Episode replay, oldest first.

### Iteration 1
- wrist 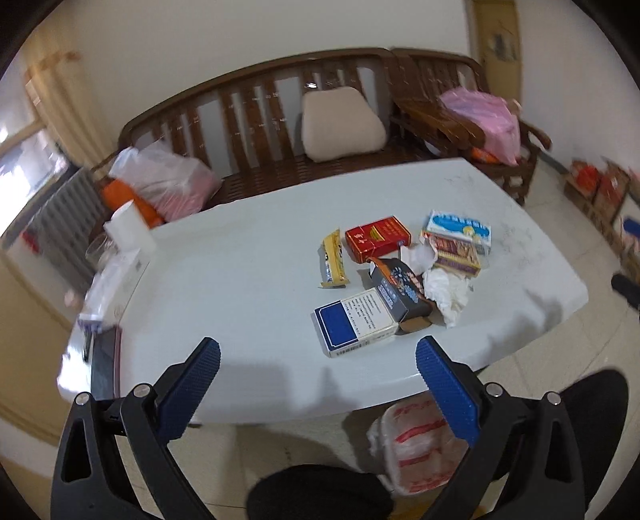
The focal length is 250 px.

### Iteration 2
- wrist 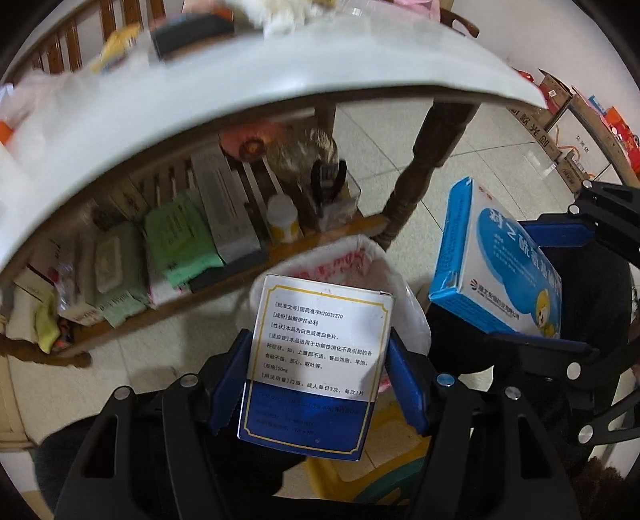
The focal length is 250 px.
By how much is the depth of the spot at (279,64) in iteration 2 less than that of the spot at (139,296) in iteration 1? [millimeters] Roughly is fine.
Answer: 310 mm
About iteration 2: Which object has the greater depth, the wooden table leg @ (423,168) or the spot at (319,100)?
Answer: the wooden table leg @ (423,168)
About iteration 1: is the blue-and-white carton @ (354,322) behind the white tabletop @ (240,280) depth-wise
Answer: no
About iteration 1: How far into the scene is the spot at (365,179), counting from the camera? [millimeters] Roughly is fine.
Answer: ~513 mm
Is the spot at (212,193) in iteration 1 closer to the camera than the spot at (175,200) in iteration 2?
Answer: no
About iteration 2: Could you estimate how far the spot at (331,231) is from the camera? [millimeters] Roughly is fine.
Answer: ~436 mm
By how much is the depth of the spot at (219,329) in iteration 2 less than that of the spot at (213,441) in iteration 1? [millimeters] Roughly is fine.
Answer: 95 mm
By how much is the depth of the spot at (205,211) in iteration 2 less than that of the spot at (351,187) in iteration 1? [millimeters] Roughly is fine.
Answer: 132 mm
